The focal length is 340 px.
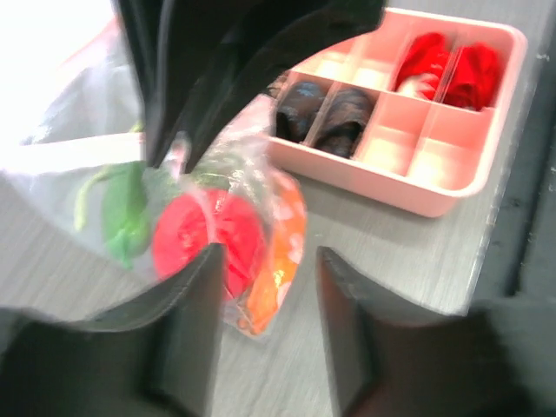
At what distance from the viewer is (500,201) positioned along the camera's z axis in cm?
39.8

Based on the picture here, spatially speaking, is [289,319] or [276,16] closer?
[276,16]

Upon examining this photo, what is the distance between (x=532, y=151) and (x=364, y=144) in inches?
8.78

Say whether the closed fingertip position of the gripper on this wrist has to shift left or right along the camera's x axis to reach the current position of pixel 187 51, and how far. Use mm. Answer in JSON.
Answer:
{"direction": "left", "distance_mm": 26}

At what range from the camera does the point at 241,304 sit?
0.232 meters

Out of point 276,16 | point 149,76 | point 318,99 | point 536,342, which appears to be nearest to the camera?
point 536,342

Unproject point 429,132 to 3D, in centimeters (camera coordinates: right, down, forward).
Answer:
(18.9, -9.8, 42.6)

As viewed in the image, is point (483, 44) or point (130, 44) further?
point (483, 44)

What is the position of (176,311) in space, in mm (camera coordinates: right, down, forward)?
(-24, 23, 79)

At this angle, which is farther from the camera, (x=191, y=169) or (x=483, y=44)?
(x=483, y=44)

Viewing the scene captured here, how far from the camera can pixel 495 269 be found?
1.207 ft

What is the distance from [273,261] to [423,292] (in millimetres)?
208

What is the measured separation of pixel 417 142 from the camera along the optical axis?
0.426 metres

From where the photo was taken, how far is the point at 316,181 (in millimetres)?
444

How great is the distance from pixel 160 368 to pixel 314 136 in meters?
0.355

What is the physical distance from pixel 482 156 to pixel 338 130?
146mm

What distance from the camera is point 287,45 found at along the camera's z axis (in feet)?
0.373

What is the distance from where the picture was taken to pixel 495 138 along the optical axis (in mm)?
335

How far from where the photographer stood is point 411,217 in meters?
0.404

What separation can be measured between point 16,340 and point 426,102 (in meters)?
0.426

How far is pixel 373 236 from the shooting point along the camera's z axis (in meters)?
0.402

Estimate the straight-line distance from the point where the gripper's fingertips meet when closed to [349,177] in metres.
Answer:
0.257

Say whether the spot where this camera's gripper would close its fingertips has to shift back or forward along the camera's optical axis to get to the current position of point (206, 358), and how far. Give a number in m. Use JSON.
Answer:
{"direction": "back", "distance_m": 0.042}

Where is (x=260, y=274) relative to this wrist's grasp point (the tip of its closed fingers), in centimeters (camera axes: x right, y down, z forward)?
(-1.0, 2.6, 8.9)

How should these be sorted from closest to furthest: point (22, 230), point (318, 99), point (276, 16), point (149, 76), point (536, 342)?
point (536, 342)
point (276, 16)
point (149, 76)
point (318, 99)
point (22, 230)

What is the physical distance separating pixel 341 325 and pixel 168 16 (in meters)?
0.102

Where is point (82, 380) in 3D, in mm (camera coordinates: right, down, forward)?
(-26, 22, 44)
